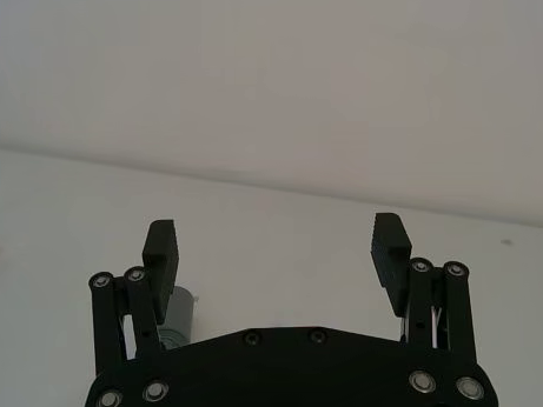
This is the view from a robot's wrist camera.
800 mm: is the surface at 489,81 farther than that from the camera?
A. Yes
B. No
B. No

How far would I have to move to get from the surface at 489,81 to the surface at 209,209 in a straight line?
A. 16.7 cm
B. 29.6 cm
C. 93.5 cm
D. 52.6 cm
B. 29.6 cm

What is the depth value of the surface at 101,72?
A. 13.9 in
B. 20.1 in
B. 20.1 in

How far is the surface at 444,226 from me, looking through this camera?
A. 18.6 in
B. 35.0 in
A. 18.6 in

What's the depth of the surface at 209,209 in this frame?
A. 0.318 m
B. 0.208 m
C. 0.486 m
C. 0.486 m

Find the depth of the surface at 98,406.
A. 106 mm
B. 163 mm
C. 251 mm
A. 106 mm

